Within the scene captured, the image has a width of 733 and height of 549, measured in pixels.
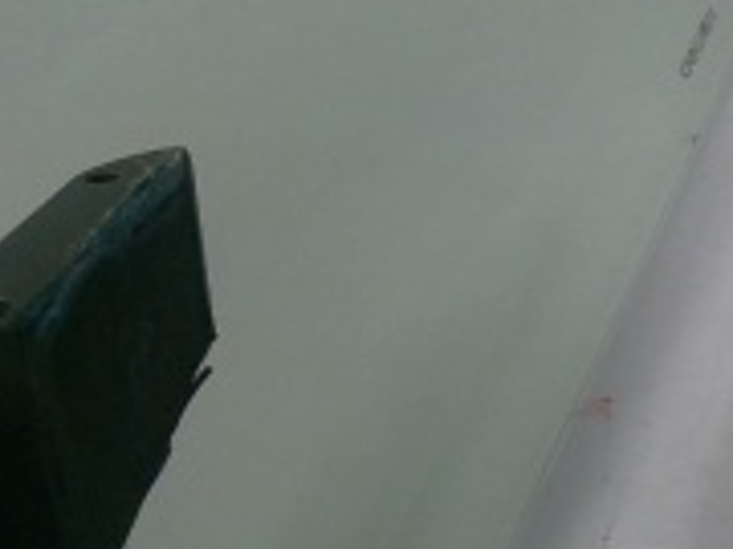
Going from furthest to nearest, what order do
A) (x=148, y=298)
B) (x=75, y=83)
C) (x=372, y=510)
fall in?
1. (x=372, y=510)
2. (x=75, y=83)
3. (x=148, y=298)

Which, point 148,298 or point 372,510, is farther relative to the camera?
point 372,510

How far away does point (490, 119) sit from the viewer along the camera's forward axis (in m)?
0.187

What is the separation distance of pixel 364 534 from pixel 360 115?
0.082m

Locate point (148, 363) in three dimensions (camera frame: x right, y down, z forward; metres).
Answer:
(-0.021, 0.009, 0.091)

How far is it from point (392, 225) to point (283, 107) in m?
0.032

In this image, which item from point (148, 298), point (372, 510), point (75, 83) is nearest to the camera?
point (148, 298)

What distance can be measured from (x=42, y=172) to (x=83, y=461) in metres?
0.070

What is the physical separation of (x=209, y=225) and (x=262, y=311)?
1.8 cm

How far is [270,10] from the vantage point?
0.531 feet

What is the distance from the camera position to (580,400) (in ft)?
0.678

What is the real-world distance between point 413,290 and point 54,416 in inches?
4.27

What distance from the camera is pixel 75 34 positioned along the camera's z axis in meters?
0.146

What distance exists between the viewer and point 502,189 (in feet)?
0.622

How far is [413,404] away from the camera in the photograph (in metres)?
0.181

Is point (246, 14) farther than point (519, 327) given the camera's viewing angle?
No

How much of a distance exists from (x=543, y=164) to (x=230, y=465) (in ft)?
0.304

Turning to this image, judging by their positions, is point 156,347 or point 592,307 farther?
point 592,307

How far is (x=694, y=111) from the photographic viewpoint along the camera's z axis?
0.729 feet

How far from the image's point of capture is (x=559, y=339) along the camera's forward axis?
0.200 m

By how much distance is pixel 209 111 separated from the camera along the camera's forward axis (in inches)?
6.18

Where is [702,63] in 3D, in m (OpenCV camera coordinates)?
(0.088, -0.056, 0.222)

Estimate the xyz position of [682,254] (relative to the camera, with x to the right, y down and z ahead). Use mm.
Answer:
(78, -5, 211)
